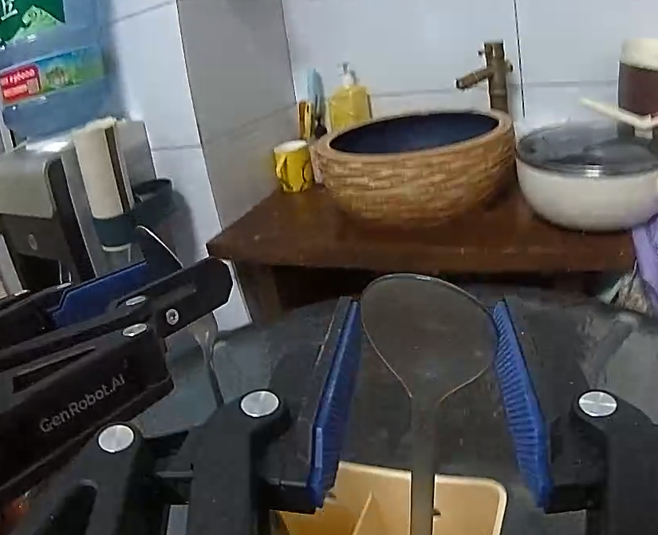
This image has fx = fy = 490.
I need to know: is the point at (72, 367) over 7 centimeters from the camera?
yep
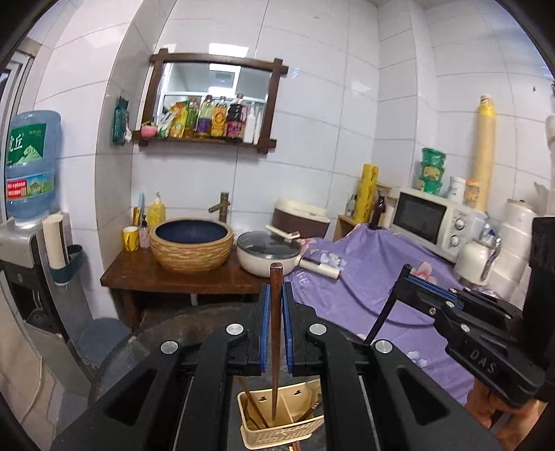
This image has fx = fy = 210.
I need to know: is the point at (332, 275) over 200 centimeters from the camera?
nope
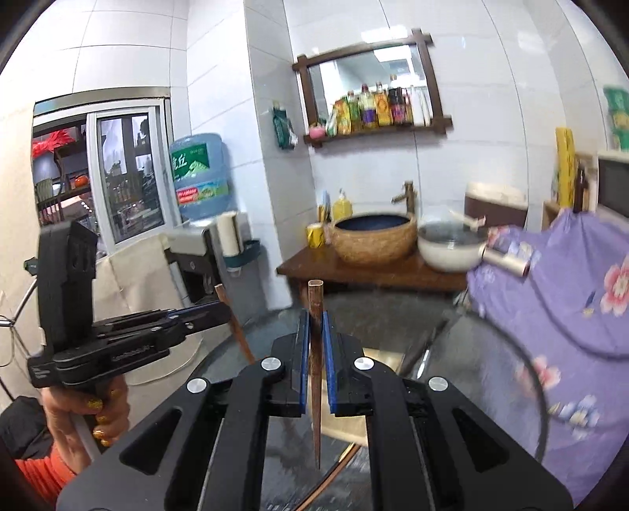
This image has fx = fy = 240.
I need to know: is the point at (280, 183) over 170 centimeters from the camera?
nope
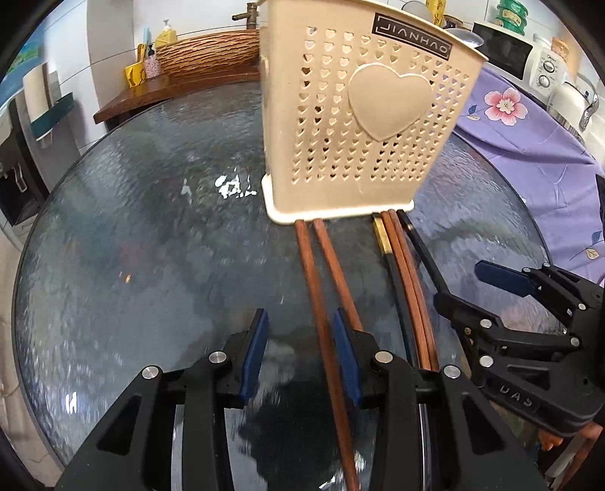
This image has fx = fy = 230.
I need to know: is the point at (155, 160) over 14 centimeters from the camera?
yep
